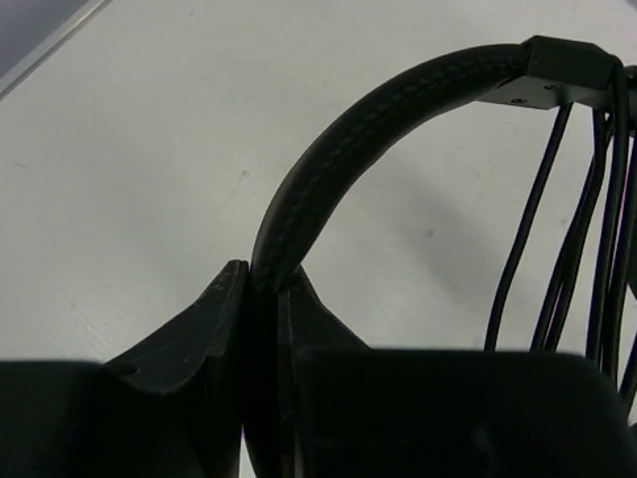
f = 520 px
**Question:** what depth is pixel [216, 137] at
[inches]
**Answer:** Approximately 15.3 in.

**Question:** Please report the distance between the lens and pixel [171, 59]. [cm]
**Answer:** Approximately 39.3 cm.

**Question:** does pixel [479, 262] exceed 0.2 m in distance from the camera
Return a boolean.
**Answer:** True

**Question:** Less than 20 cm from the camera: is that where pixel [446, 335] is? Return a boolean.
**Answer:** False

